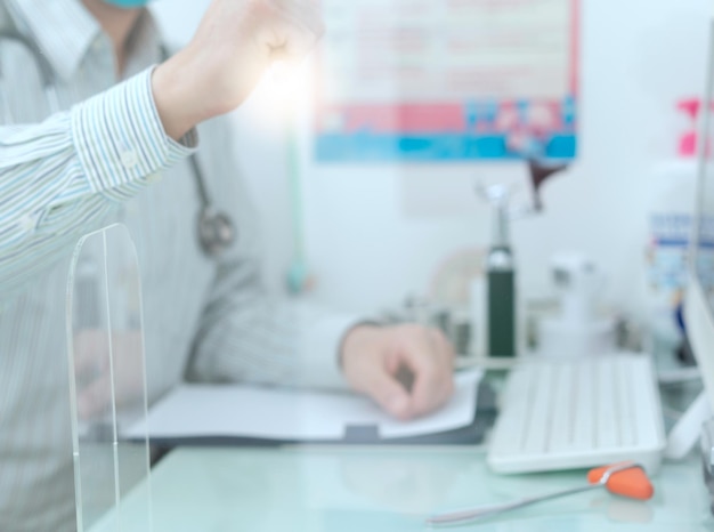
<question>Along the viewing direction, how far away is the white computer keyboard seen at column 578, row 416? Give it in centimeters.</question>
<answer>Around 118.2 cm.</answer>
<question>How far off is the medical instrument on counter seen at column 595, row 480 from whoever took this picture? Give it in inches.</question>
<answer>Somewhere near 41.8 in.</answer>
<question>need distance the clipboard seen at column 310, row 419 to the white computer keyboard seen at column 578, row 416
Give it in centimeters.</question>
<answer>I'd say 23.1 cm.</answer>
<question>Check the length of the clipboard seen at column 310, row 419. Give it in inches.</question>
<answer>My estimate is 12.5 in.</answer>
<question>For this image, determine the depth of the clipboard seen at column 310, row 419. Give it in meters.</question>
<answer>Its depth is about 1.233 m.</answer>
